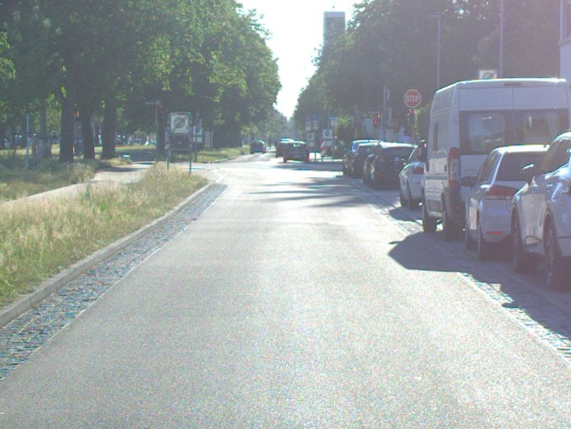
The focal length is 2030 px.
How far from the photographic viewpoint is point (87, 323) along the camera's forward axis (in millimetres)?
16812

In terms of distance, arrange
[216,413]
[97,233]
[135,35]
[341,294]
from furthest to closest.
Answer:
[135,35], [97,233], [341,294], [216,413]

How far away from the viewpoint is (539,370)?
13.9 m

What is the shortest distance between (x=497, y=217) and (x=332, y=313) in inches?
339

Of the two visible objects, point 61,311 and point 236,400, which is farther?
point 61,311

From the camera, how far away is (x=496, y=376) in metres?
13.4

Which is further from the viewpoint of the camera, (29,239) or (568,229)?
(29,239)

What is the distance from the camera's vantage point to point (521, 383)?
42.6 ft

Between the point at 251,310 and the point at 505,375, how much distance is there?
4.97 metres

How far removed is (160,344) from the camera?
49.4ft

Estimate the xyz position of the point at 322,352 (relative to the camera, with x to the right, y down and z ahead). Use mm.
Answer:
(263, 971, 14374)

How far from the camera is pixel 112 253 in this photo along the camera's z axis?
25.4 meters

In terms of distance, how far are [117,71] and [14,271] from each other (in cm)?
5694

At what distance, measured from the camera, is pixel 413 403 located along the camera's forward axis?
11872 millimetres

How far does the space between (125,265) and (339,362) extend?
1080cm

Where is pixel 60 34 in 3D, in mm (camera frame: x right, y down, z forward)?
(-8223, -6521, 73924)

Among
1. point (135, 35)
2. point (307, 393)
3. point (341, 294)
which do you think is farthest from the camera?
point (135, 35)

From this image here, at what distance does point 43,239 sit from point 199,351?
29.7 feet

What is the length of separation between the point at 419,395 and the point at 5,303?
5.99 meters

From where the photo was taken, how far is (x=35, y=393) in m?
12.3

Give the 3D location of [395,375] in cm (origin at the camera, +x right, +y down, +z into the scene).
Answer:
(71, 104, 1321)

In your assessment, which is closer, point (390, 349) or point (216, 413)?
point (216, 413)

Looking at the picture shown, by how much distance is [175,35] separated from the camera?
74728 mm
